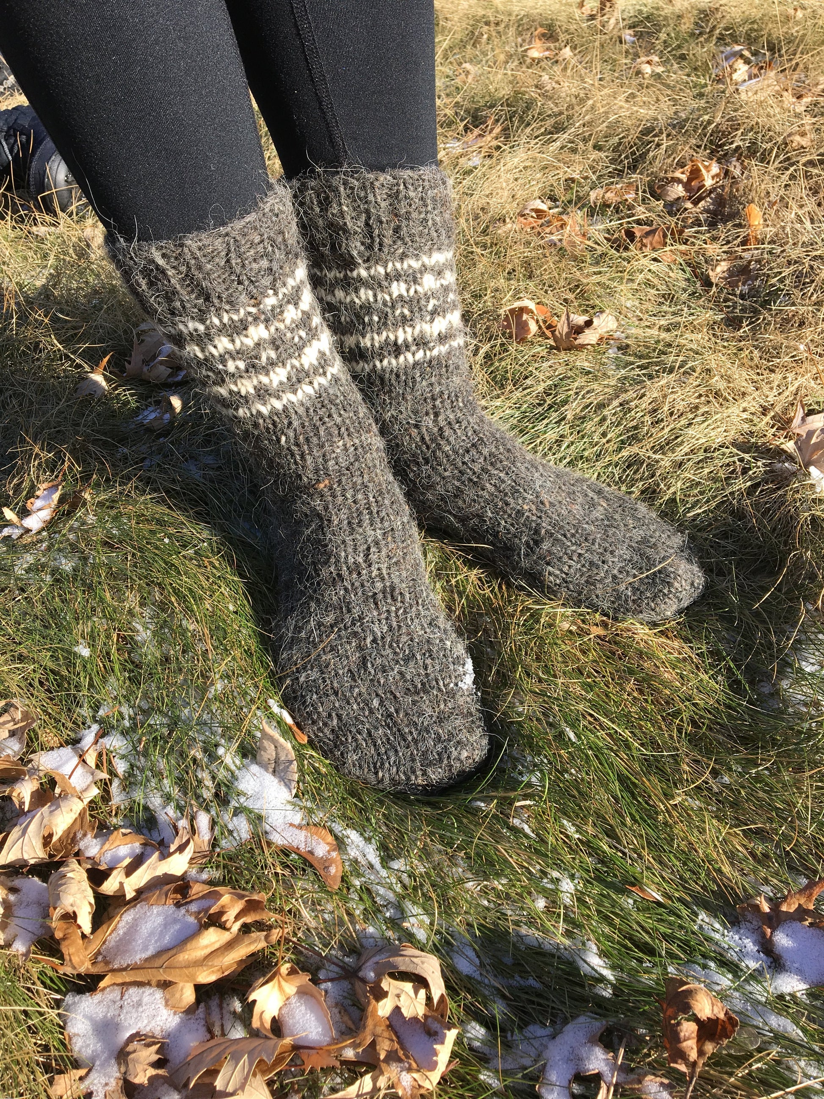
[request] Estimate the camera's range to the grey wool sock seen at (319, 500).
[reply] It's 553 mm away.
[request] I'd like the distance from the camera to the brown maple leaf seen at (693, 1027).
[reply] About 405 mm from the camera.
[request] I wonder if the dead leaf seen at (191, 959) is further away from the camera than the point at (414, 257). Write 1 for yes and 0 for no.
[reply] 0
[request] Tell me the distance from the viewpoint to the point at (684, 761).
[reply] That's 513 mm.
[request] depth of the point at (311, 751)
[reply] I'd say 534 mm.
